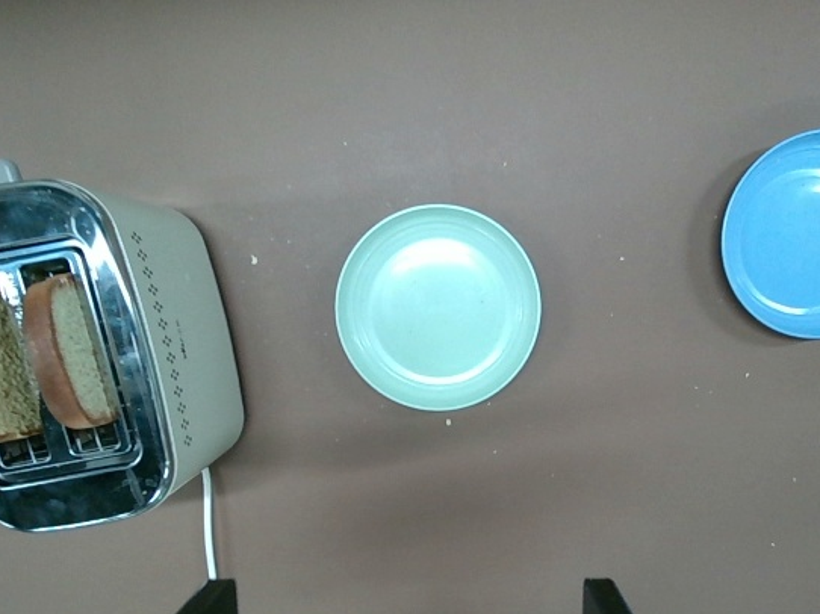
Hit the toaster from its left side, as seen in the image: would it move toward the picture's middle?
Yes

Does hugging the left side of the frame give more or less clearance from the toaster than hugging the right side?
Less

